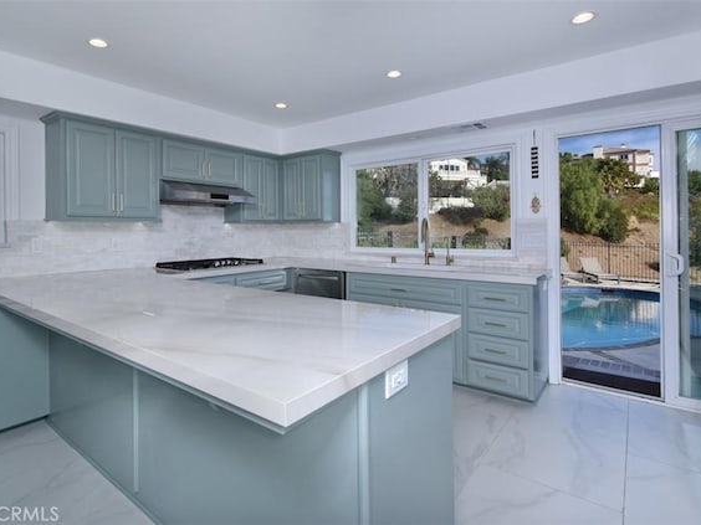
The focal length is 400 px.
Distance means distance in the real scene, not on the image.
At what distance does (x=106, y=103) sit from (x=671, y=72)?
12.9 ft

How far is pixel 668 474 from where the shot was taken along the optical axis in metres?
2.13

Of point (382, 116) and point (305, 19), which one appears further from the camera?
point (382, 116)

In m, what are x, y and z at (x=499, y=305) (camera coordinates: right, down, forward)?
(1.11, 0.33, 3.04)

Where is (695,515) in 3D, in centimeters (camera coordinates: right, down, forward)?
(153, 112, 184)

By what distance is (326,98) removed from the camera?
3.56 metres

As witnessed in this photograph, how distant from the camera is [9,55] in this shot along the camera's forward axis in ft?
8.27

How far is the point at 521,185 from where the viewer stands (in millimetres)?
3502

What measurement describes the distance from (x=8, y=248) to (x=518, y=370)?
3880 mm

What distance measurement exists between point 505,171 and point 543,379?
180cm

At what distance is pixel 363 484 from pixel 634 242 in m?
3.28

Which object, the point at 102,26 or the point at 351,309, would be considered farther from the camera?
the point at 102,26

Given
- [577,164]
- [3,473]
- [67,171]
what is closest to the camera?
[3,473]

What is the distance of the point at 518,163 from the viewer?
3507 millimetres

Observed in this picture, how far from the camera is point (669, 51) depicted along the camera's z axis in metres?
2.59

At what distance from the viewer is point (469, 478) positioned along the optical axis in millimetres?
2078

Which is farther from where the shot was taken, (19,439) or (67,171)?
(67,171)

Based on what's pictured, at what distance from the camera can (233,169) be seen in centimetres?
407

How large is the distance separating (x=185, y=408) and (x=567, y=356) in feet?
11.7

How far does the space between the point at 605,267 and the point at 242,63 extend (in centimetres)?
353

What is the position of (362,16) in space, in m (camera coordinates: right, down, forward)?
(0.06, -1.39, 2.26)

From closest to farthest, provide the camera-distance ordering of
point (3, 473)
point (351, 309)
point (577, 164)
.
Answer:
point (351, 309)
point (3, 473)
point (577, 164)

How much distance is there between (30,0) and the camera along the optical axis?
78.5 inches
